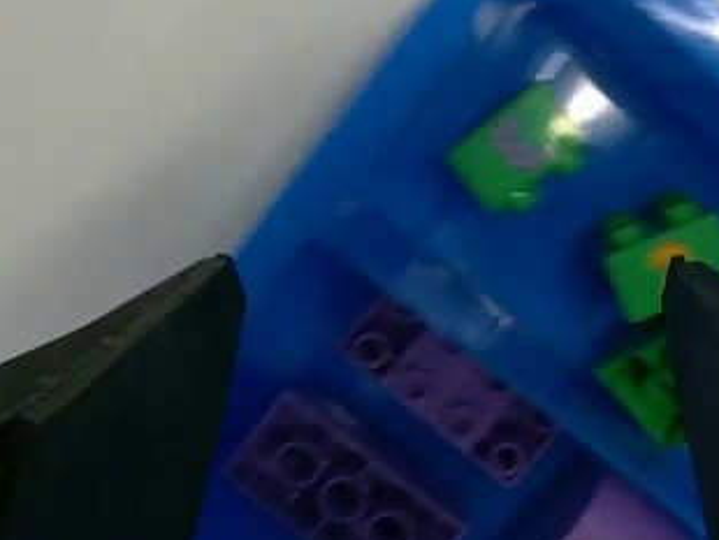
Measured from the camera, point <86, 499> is 10.3 centimetres away.
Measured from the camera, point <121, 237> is 28.2 centimetres away.
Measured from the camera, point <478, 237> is 26.3 centimetres away.
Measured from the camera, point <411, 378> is 25.7 centimetres away.
